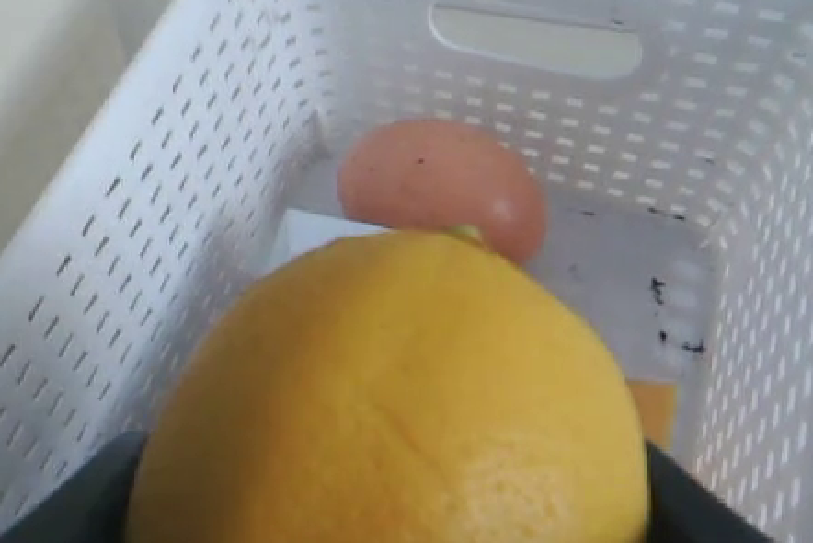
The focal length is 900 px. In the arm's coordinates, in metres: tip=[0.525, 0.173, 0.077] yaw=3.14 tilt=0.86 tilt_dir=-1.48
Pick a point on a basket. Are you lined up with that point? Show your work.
Basket: pixel (160, 208)
Where the gripper would land if it went straight down: (387, 500)
Error right in the image ≈ -0.056 m
Error up in the image ≈ 0.078 m
Image right, in the arm's axes = (cos(yaw), sin(yaw)) = (cos(3.14), sin(3.14)) = (-1.000, 0.002)
Image up, in the arm's axes = (-sin(yaw), cos(yaw)) = (-0.002, -1.000)
Move = error right × image right + error up × image up = -0.056 × (-1.000, 0.002) + 0.078 × (-0.002, -1.000) = (0.056, -0.078) m
New position = tip + move = (0.525, 0.173) + (0.056, -0.078) = (0.581, 0.095) m
Distance to move = √(0.056² + (-0.078)²) = 0.096 m
Lined up (within 0.02 m)? 0.096 ≥ 0.02, so no
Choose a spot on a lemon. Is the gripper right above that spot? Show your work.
Lemon: pixel (389, 485)
Where the gripper would land if it went straight down: (387, 500)
Error right in the image ≈ 0.003 m
Error up in the image ≈ -0.009 m
Image right, in the arm's axes = (cos(yaw), sin(yaw)) = (cos(3.14), sin(3.14)) = (-1.000, 0.002)
Image up, in the arm's axes = (-sin(yaw), cos(yaw)) = (-0.002, -1.000)
Move = error right × image right + error up × image up = 0.003 × (-1.000, 0.002) + (-0.009) × (-0.002, -1.000) = (-0.003, 0.009) m
New position = tip + move = (0.525, 0.173) + (-0.003, 0.009) = (0.522, 0.182) m
Distance to move = √((-0.003)² + 0.009²) = 0.009 m
Lined up (within 0.02 m)? 0.009 < 0.02, so yes
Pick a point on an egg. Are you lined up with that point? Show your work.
Egg: pixel (438, 183)
Where the gripper would land if it went straight down: (387, 500)
Error right in the image ≈ 0.007 m
Error up in the image ≈ 0.096 m
Image right, in the arm's axes = (cos(yaw), sin(yaw)) = (cos(3.14), sin(3.14)) = (-1.000, 0.002)
Image up, in the arm's axes = (-sin(yaw), cos(yaw)) = (-0.002, -1.000)
Move = error right × image right + error up × image up = 0.007 × (-1.000, 0.002) + 0.096 × (-0.002, -1.000) = (-0.007, -0.096) m
New position = tip + move = (0.525, 0.173) + (-0.007, -0.096) = (0.518, 0.077) m
Distance to move = √((-0.007)² + (-0.096)²) = 0.096 m
Lined up (within 0.02 m)? 0.096 ≥ 0.02, so no
